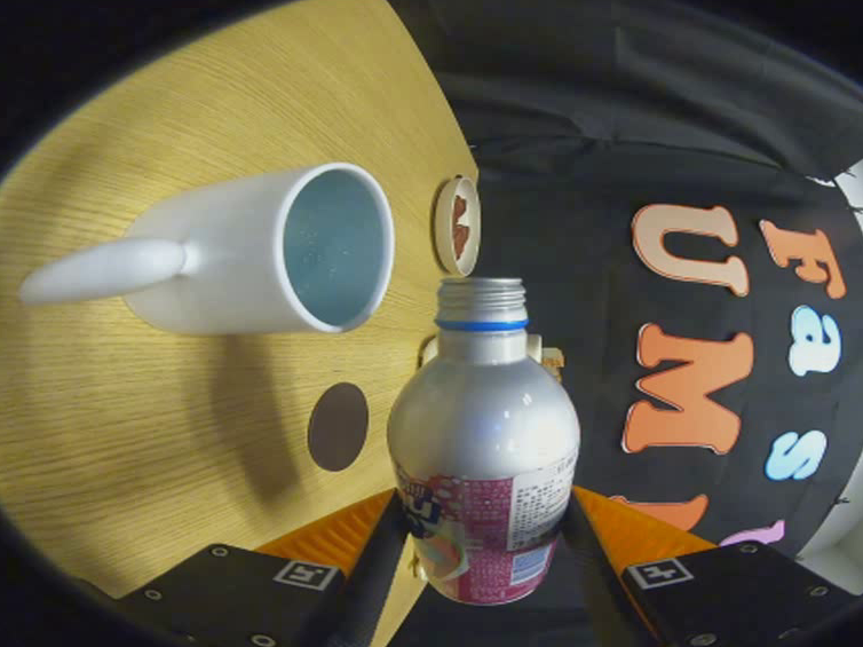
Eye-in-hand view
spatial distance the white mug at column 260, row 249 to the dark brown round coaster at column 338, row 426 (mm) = 265
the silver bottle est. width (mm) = 64
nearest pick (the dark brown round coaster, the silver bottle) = silver bottle
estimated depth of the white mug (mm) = 92
